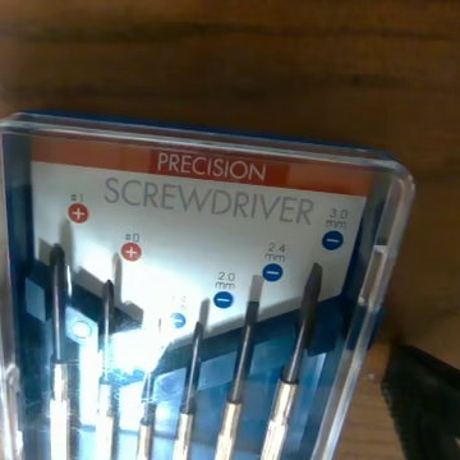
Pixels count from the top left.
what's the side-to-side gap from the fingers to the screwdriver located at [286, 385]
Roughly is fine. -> Right by 2 centimetres.
